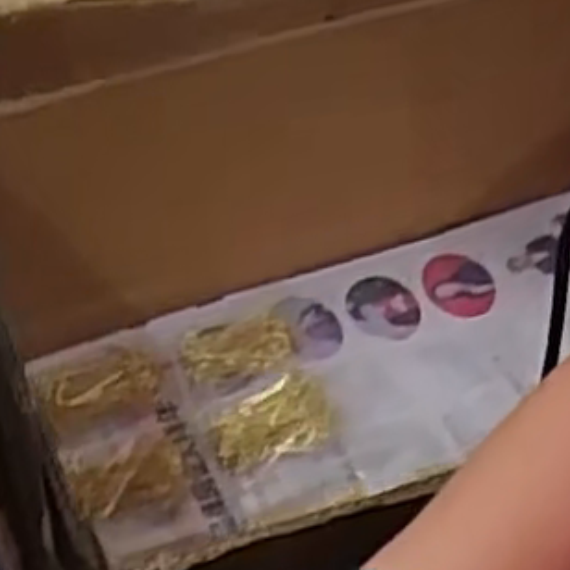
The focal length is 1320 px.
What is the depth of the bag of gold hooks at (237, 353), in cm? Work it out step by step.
Endpoints: (182, 364), (293, 338)
Physical size ≈ 7.2 cm
Apparent size = sqrt((293 - 182)^2 + (364 - 338)^2) = 114 px
Distance from the camera = focal length * physical size / apparent size = 1320 * 7.2 / 114 = 83.4 cm
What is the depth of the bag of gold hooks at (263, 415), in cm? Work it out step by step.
Endpoints: (216, 458), (327, 394)
Physical size ≈ 7.7 cm
Apparent size = sqrt((327 - 216)^2 + (458 - 394)^2) = 128 px
Distance from the camera = focal length * physical size / apparent size = 1320 * 7.7 / 128 = 79.4 cm
